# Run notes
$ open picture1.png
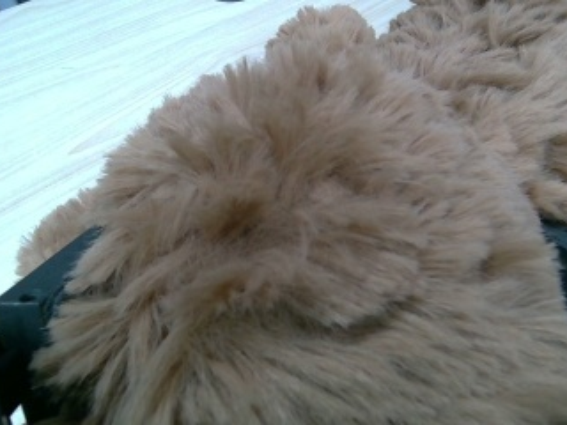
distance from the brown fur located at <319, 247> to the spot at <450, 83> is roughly 2.4 inches
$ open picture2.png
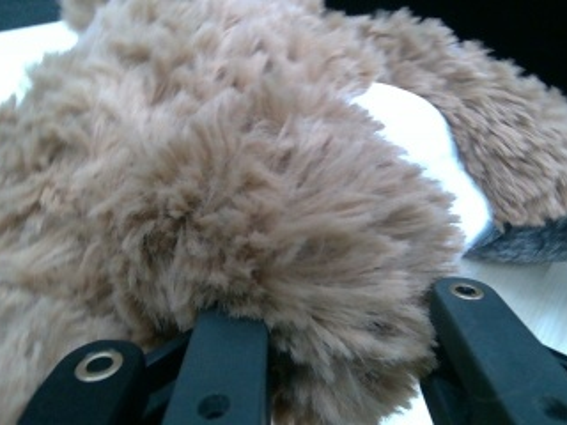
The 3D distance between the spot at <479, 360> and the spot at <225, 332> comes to 1.6 inches.
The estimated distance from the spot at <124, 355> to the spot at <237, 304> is 0.8 inches.
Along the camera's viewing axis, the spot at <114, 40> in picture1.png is 10.7 inches out.
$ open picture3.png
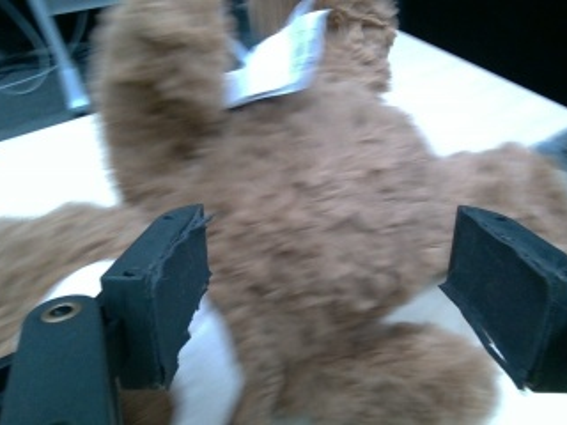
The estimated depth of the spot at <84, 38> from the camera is 76.1 inches.
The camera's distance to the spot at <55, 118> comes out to 61.2 inches.
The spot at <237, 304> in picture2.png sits 2.8 inches from the camera.
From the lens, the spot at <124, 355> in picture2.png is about 2.4 inches away.
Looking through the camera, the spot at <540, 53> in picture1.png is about 3.6 inches away.
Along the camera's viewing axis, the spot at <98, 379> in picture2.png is 2.3 inches out.
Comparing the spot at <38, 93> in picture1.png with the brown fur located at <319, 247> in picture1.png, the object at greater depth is the spot at <38, 93> in picture1.png.
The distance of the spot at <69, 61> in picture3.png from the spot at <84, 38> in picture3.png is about 8.7 inches.
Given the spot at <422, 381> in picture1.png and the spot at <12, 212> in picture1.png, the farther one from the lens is the spot at <12, 212> in picture1.png.
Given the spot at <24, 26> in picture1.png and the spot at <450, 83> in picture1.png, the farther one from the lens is the spot at <24, 26> in picture1.png.
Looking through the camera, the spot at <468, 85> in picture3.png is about 15.9 inches away.
